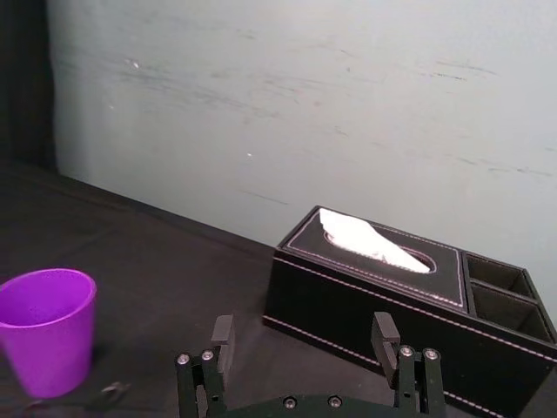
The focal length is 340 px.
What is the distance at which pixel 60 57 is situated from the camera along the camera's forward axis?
0.880 meters

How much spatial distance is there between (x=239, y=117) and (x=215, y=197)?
20.7 centimetres

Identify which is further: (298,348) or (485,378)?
(298,348)

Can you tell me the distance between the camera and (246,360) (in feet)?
1.040

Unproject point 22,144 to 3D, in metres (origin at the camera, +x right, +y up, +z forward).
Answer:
(-0.633, 0.170, 0.828)

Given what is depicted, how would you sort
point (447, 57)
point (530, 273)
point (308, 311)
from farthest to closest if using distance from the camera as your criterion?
point (530, 273)
point (447, 57)
point (308, 311)

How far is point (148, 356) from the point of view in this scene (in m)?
0.304

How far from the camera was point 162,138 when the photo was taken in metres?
0.841

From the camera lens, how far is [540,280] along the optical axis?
616mm

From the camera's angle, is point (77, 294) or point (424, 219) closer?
point (77, 294)

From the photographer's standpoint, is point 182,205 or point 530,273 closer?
point 530,273

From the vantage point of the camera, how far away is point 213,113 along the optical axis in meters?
0.762

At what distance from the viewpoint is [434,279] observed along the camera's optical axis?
1.026 feet

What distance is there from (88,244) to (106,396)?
23.5 cm

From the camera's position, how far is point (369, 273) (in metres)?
0.306

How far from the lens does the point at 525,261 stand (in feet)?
2.019

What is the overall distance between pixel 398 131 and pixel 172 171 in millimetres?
543

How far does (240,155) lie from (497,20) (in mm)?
518

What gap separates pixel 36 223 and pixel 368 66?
583 mm

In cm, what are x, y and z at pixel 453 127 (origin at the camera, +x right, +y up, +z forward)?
(29.7, 15.0, 58.8)

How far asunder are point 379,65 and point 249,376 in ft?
1.784

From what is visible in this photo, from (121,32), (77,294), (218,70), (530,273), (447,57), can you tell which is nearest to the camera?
(77,294)

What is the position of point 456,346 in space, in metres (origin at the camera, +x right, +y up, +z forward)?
(0.144, -0.109, 0.281)
